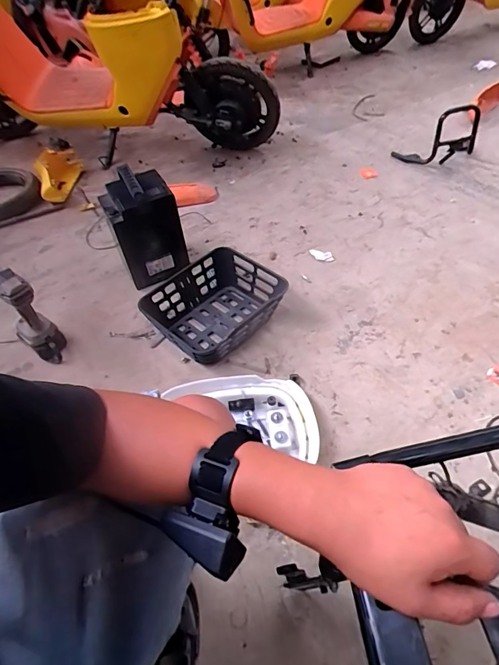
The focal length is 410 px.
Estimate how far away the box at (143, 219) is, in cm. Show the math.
Opposite edges: (122, 164), (170, 277)
Physical size ≈ 32.7 cm
Size in pixels = √((170 - 122)² + (277 - 164)²) = 123 px
Depth = focal length × physical size / size in pixels = 410 × 32.7 / 123 = 109.0 cm
